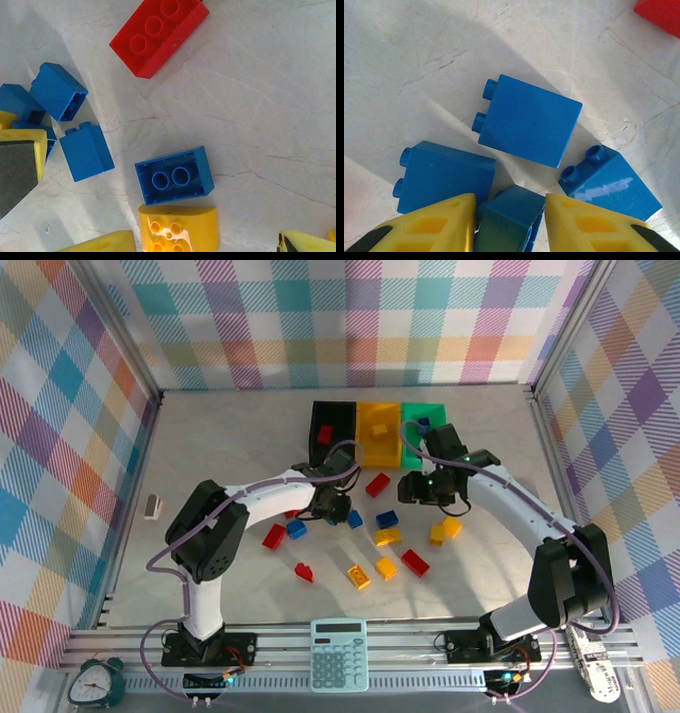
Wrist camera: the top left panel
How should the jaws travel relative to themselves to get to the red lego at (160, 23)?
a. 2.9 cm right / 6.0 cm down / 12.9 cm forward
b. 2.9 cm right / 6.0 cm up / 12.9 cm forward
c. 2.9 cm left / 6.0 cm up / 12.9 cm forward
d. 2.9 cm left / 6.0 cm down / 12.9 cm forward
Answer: c.
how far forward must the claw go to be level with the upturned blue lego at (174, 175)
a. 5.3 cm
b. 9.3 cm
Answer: b.
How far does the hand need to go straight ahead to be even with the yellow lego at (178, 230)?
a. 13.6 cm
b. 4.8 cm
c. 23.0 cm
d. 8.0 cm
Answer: d.
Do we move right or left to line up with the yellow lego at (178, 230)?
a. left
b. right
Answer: a.
